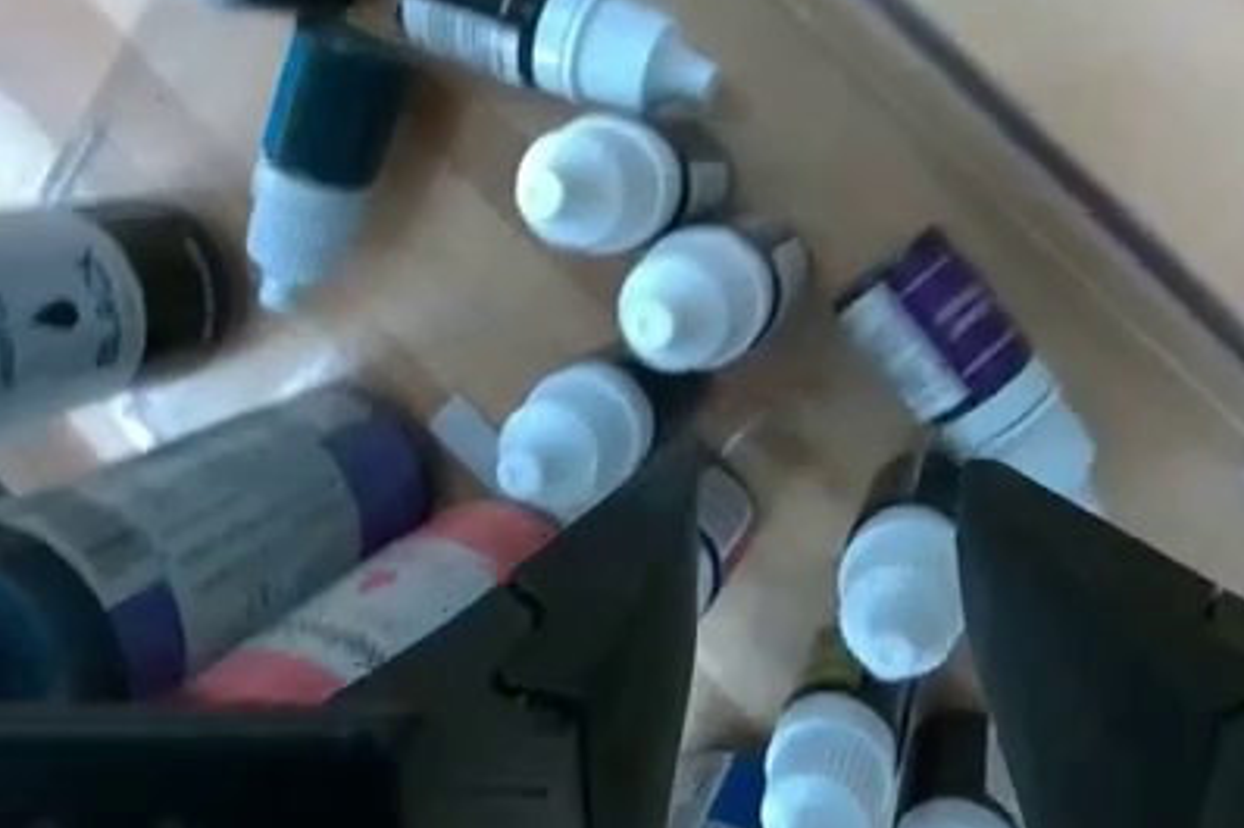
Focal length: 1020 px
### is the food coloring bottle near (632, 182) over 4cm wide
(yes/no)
no

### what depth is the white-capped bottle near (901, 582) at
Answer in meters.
0.13

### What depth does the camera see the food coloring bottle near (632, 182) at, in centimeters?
13

